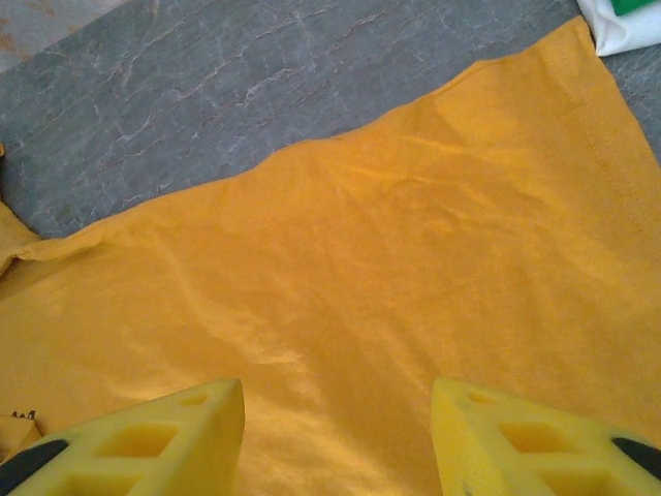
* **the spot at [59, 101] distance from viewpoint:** 37.5 centimetres
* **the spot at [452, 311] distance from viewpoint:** 20.1 centimetres
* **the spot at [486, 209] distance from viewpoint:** 20.5 centimetres
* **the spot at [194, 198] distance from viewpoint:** 28.3 centimetres
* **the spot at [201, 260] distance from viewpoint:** 26.8 centimetres
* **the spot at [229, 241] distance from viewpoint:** 26.3 centimetres
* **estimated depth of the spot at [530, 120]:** 20.6 centimetres
